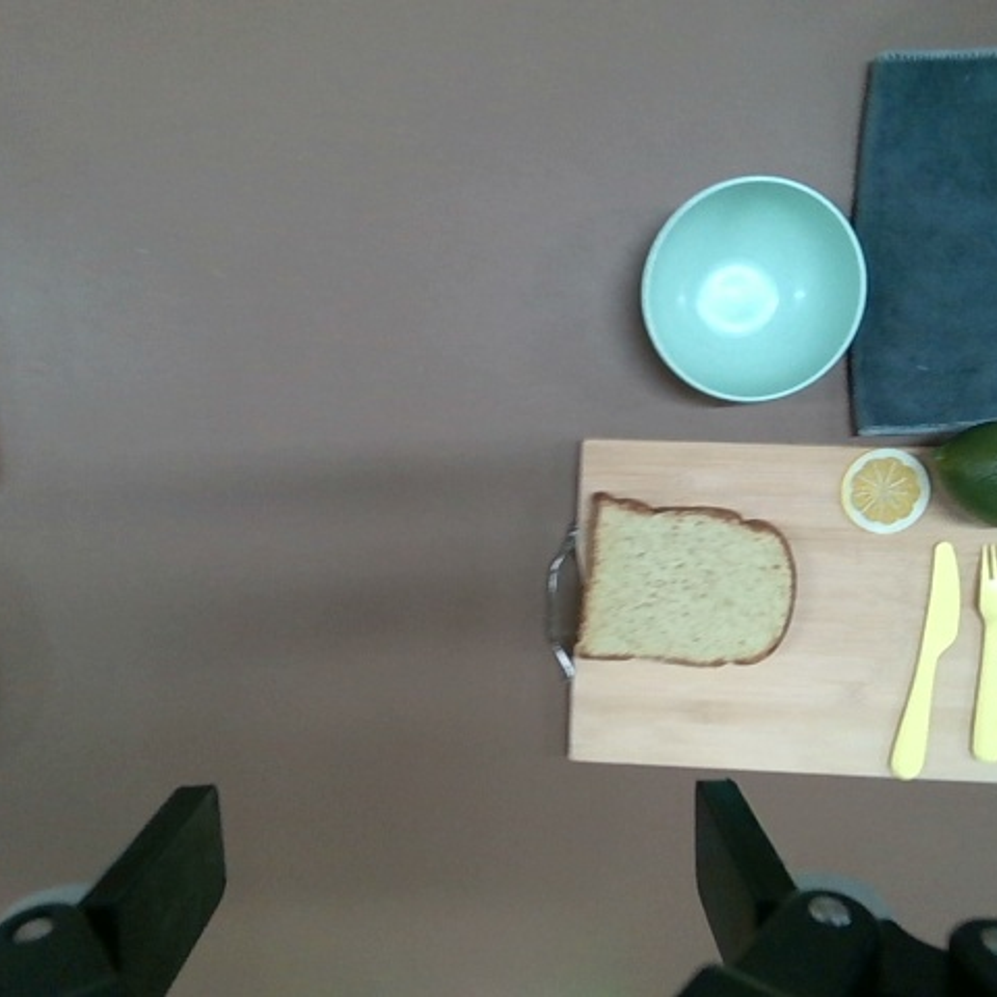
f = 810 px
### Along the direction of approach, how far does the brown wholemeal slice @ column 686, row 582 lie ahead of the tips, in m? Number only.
0.375

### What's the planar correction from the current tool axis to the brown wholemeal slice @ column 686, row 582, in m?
0.131 to the right and 0.039 down

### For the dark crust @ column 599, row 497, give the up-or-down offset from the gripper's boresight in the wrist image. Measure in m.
0.017 up

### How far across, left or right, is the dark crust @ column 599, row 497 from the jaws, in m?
0.074 to the right

